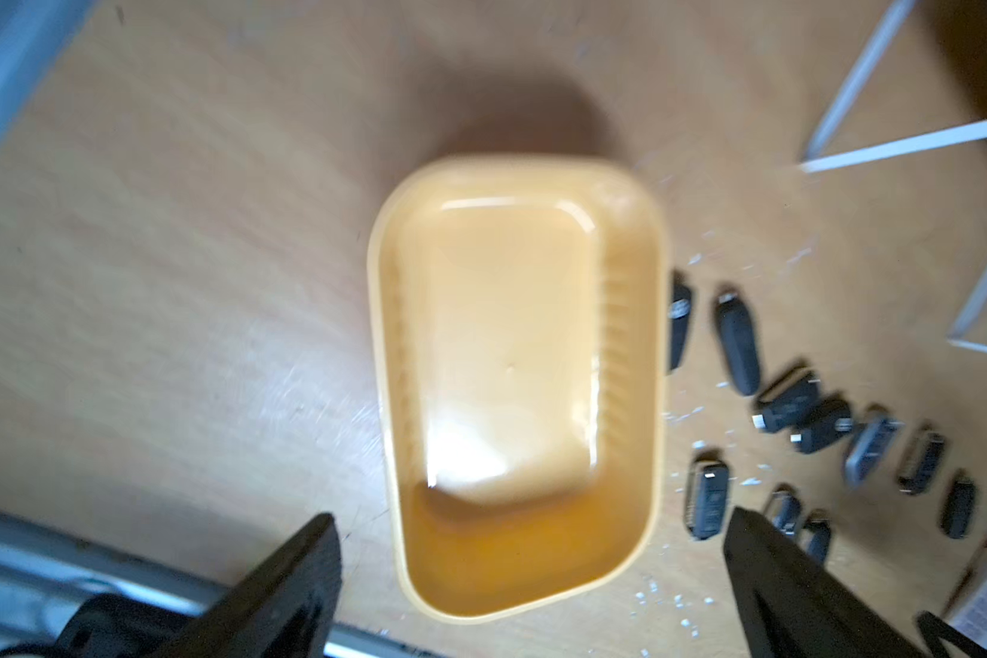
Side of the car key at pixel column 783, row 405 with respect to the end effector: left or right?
right
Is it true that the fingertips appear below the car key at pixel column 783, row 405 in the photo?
yes
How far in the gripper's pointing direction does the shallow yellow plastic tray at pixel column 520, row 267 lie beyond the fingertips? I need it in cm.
19.8cm
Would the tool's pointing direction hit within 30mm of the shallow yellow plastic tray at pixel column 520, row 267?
yes
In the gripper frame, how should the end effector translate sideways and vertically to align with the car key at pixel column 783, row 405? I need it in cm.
22.7cm right, then 15.0cm down
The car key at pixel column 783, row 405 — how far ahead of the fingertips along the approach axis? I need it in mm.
219mm
